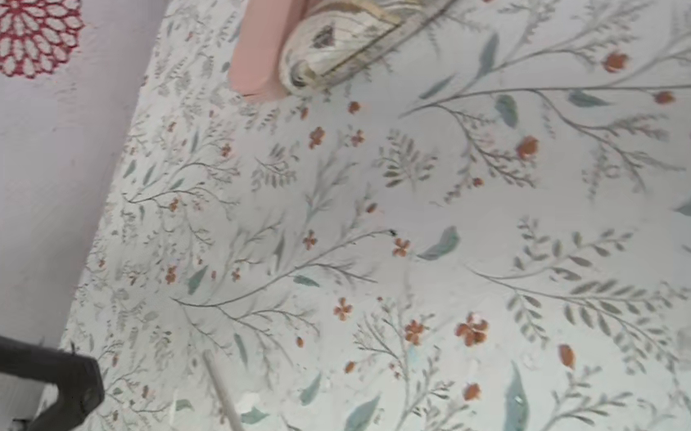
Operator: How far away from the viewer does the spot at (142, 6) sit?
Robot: Approx. 793 mm
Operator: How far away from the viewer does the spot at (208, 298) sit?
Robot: Approx. 465 mm
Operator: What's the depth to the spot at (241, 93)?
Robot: Approx. 488 mm
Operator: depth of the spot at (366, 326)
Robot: Approx. 338 mm
